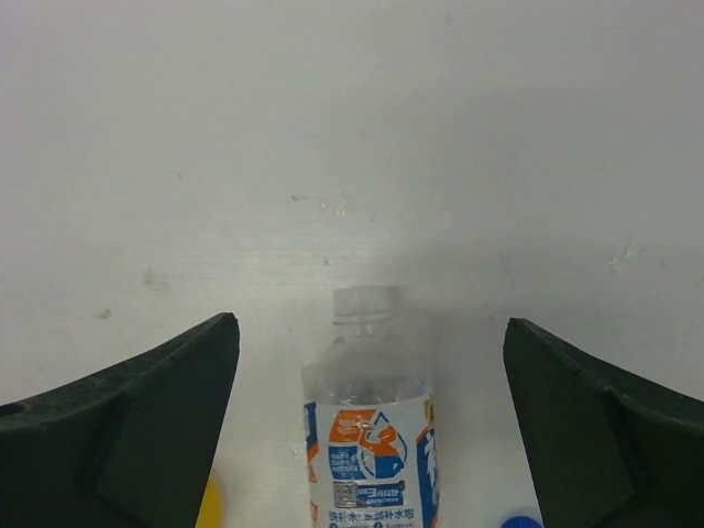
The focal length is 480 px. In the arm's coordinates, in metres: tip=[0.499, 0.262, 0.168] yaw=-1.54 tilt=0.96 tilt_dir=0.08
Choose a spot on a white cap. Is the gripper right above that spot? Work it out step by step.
White cap: pixel (364, 301)
Spot straight below the gripper: (389, 314)
Offset right in the picture ≈ -0.015 m
Offset up in the picture ≈ 0.007 m
Picture right, in the arm's axes = (cos(yaw), sin(yaw)) = (cos(-1.54), sin(-1.54)) = (0.031, -1.000)
Picture up, in the arm's axes = (-sin(yaw), cos(yaw)) = (1.000, 0.031)
Move = offset right · picture right + offset up · picture up = -0.015 · (0.031, -1.000) + 0.007 · (1.000, 0.031) = (0.007, 0.015) m
New position = tip + move = (0.499, 0.262) + (0.007, 0.015) = (0.506, 0.277) m
Length of the move = √(0.007² + 0.015²) = 0.017 m
Lined up (within 0.02 m)? 0.017 < 0.02, so yes
